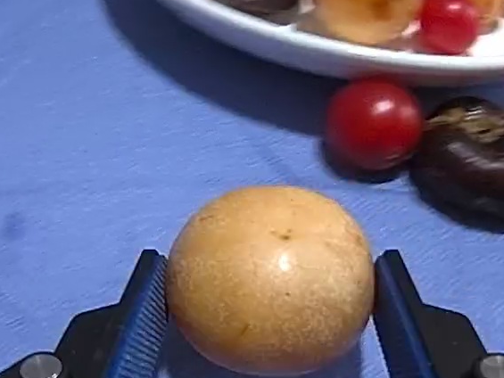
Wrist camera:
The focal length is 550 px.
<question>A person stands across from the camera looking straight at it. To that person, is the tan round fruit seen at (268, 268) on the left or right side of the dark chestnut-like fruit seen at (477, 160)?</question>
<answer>Right.</answer>
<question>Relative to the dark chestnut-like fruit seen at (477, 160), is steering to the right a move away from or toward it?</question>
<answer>Toward.</answer>
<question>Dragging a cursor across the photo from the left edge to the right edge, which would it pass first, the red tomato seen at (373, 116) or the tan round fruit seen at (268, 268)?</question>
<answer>The tan round fruit.</answer>
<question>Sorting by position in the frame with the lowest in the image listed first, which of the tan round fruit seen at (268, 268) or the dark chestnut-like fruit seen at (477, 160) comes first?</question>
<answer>The tan round fruit.</answer>
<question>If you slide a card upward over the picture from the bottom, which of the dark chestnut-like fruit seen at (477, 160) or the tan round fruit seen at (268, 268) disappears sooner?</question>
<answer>The tan round fruit.</answer>
